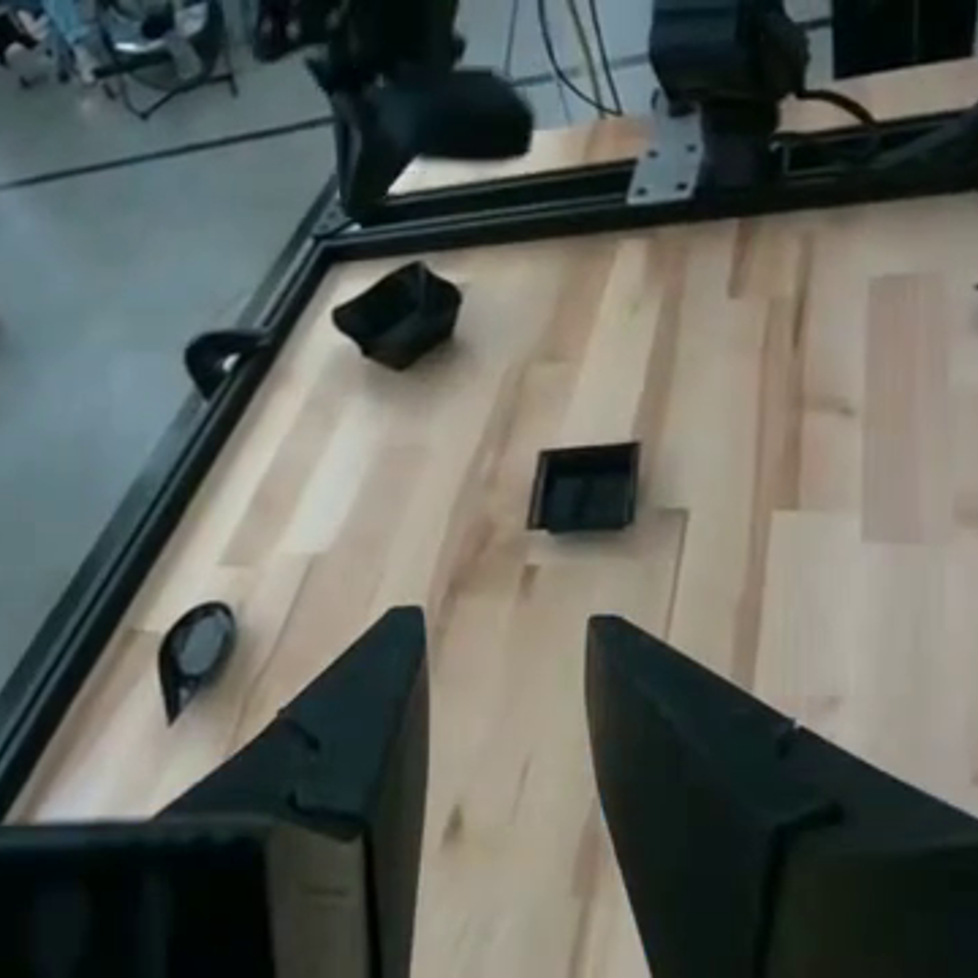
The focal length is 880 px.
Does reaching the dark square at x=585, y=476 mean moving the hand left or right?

right

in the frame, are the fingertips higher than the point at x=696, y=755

yes

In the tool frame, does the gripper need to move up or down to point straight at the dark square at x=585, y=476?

down

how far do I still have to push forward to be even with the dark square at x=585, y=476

~40.2 cm

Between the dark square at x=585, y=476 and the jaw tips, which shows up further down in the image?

the jaw tips

